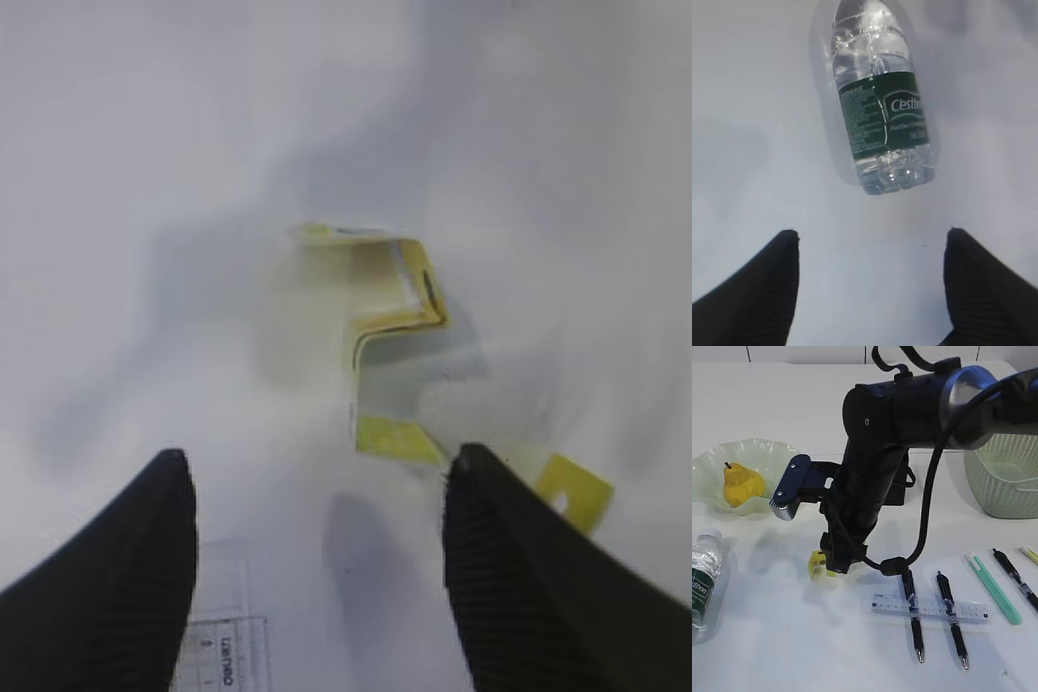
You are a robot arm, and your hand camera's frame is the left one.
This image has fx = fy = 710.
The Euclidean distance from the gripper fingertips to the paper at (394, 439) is 0.07 m.
